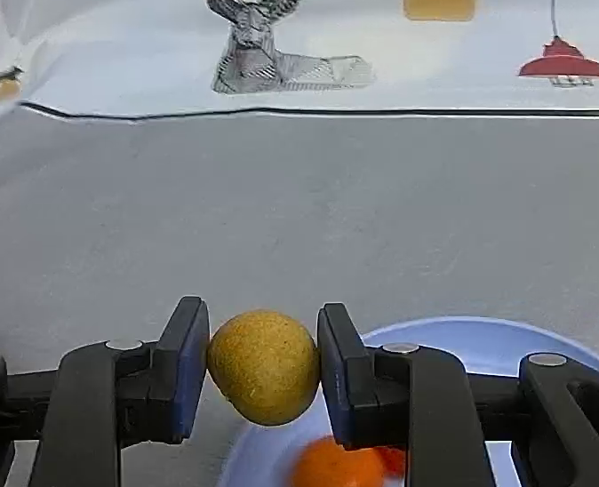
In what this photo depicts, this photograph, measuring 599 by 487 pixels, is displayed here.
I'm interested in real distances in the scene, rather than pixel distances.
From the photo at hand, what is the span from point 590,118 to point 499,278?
16.8 centimetres

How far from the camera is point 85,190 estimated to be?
430 mm

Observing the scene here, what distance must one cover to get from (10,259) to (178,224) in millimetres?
110

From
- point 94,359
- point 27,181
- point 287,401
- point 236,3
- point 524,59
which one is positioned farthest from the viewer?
point 236,3

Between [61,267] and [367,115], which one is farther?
[367,115]

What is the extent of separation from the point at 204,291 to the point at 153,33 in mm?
289

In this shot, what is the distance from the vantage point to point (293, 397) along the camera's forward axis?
13.0cm

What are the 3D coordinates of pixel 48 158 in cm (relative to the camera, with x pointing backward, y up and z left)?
(-45.2, 5.9, 18.0)

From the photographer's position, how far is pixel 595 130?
0.436m

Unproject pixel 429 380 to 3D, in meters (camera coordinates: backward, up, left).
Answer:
(-0.094, -0.020, -0.019)

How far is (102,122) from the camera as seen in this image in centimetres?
48.1

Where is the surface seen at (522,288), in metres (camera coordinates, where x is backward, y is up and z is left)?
(-0.355, -0.027, -0.123)

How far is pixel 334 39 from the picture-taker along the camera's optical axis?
531mm

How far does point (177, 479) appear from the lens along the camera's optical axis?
0.292 metres

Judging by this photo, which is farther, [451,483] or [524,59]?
[524,59]

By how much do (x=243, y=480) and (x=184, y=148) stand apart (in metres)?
0.254

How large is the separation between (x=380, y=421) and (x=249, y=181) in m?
0.339

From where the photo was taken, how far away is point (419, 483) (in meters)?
0.068

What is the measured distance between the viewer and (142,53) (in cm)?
54.0

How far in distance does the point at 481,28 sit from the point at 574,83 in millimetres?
96

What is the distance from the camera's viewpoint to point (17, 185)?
0.434 meters

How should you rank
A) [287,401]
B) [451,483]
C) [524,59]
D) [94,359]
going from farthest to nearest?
[524,59], [287,401], [94,359], [451,483]

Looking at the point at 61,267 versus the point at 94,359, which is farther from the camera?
the point at 61,267
